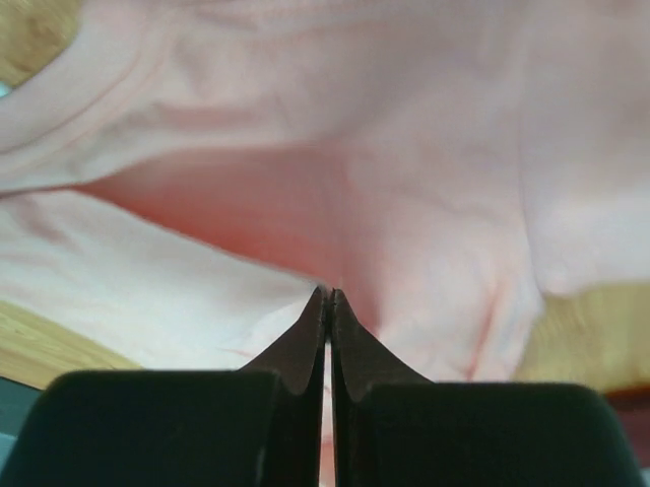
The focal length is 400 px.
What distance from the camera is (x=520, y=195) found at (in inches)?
8.55

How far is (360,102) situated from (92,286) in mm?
206

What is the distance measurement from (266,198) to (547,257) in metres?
0.186

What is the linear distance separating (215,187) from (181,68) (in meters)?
0.061

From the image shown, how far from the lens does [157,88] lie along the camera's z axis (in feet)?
0.535

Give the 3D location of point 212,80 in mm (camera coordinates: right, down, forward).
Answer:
(-49, -68, 162)

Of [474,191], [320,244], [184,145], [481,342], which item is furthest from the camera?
[481,342]

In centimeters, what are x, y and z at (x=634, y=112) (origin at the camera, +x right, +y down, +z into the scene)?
(14.2, -6.3, 18.4)

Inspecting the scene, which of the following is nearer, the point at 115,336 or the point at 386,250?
the point at 386,250

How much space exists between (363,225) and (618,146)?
0.136 meters

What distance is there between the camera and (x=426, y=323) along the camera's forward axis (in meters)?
0.306

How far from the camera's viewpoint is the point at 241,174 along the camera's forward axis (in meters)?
0.197

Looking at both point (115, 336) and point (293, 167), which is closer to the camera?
point (293, 167)

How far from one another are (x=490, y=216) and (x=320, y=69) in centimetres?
13.1

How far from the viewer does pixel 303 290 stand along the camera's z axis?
269 mm

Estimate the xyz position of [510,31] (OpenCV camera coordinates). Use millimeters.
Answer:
(70, -85, 154)

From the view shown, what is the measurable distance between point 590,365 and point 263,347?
32.1 cm

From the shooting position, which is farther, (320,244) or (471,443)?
(320,244)

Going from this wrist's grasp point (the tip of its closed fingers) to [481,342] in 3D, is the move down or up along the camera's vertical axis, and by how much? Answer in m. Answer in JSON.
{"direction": "down", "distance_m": 0.062}

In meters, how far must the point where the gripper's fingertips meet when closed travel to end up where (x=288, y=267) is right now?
0.106

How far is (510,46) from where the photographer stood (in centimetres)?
15.8

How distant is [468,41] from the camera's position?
156 millimetres

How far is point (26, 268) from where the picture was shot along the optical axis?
238mm

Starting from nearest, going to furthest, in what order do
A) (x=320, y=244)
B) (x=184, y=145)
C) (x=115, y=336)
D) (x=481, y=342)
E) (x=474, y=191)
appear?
(x=184, y=145), (x=474, y=191), (x=320, y=244), (x=115, y=336), (x=481, y=342)

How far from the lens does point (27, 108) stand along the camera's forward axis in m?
0.165

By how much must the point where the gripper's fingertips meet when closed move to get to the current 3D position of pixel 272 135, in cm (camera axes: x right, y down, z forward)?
(-2.6, -7.2, 3.3)

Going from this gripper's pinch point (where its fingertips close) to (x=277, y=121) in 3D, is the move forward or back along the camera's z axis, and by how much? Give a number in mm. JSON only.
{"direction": "forward", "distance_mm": 28}
